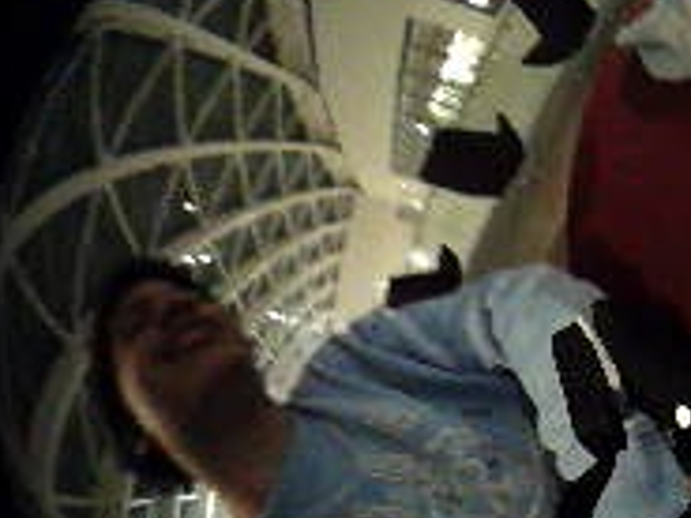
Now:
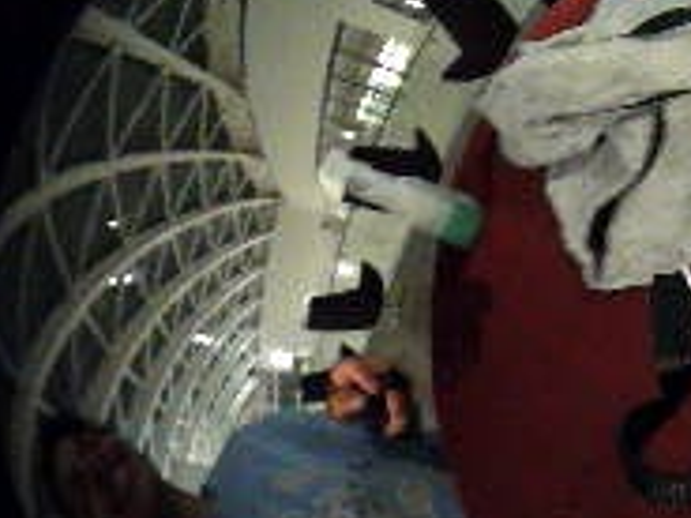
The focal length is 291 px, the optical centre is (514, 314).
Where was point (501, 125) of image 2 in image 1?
[668, 39]
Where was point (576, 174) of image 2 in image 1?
out of view
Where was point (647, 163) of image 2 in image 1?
out of view
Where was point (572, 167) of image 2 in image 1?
out of view
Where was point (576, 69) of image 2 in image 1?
out of view
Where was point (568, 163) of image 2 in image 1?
out of view
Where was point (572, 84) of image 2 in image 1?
out of view
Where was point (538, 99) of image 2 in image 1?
out of view
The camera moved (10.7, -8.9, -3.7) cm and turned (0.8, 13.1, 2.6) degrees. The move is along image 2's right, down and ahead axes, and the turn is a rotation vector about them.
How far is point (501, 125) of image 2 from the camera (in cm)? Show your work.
In image 1: (668, 39)
Lens distortion: too large to triangulate
Depth ~ 24.9 cm
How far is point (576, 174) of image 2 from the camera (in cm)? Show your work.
In image 1: out of view, so can't triangulate
Depth ~ 22.4 cm
